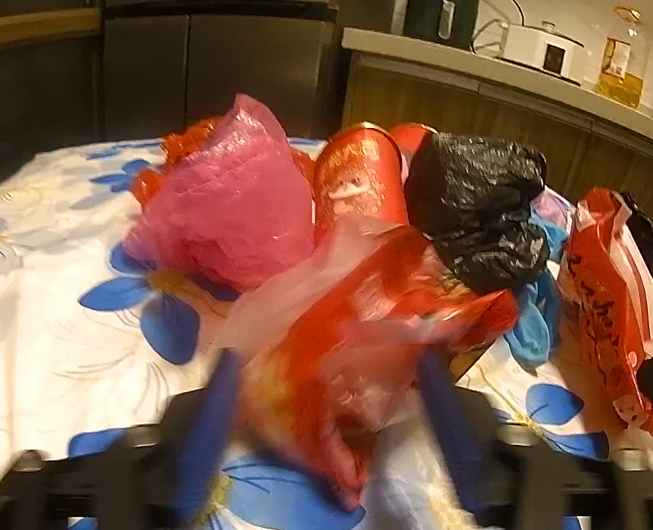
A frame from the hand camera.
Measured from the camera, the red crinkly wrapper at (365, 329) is 11.3 cm away.
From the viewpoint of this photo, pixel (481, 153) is 21.8 cm away.
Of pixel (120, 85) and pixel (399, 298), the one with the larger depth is pixel (120, 85).
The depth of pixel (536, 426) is 17.1 cm.
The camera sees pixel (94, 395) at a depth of 13.6 cm.
